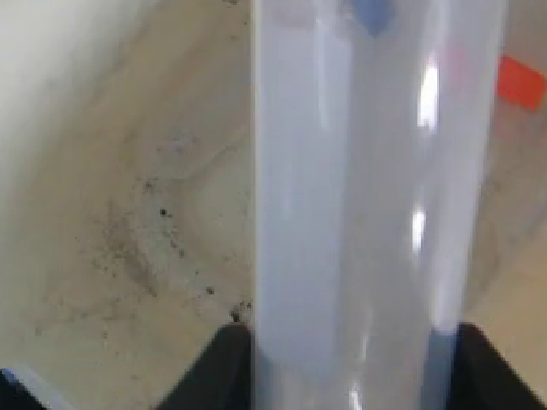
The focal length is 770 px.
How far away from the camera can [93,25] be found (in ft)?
0.781

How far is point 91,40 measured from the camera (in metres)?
0.242

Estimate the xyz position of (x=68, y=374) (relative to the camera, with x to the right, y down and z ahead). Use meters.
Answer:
(-0.063, 0.052, 0.251)

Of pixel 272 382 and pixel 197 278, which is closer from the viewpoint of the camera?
pixel 272 382

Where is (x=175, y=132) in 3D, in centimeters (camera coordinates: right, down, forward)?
(-3.8, -2.8, 30.5)

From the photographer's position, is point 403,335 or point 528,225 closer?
point 403,335

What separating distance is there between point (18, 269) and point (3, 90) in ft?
0.203

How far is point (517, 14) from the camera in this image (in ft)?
0.908

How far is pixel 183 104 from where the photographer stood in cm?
30.2

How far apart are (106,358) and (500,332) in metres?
0.137

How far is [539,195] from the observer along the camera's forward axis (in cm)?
27.9

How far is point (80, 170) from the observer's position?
0.279 meters

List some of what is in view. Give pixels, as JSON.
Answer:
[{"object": "held tube", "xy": [354, 226]}]

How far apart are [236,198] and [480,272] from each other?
0.321ft

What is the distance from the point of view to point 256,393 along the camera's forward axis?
104mm

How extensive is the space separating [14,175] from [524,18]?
18.4 centimetres

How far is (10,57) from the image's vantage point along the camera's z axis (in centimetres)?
22.4

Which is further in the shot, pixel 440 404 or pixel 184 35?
pixel 184 35
